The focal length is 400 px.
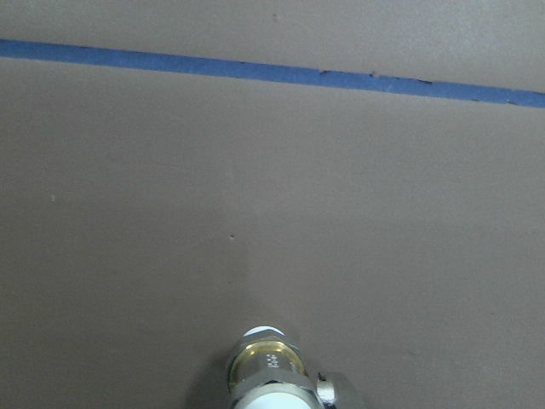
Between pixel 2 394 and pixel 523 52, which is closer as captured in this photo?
pixel 2 394

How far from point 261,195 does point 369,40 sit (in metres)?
0.11

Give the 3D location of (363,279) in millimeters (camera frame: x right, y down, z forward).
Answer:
(54, 43, 238)

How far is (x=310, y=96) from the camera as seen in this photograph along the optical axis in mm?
236

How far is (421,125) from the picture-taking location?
241mm

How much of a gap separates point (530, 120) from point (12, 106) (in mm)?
308

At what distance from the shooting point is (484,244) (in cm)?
24.4

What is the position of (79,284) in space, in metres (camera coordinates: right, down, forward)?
(-0.109, 0.044, 0.223)

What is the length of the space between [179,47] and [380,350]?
215 mm

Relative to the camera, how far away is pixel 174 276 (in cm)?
22.8

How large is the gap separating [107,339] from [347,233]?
0.15 metres

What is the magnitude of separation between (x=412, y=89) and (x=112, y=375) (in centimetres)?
24.3

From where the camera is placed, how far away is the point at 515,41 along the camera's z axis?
247 mm

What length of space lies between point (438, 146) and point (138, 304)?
0.661 feet

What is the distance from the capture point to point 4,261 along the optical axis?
0.22 meters

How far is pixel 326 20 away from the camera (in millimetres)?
237

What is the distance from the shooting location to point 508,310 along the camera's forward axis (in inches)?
9.67

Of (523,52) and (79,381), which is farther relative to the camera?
(523,52)

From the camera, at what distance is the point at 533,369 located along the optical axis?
24.7cm

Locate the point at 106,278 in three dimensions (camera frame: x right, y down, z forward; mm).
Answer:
(-94, 40, 225)
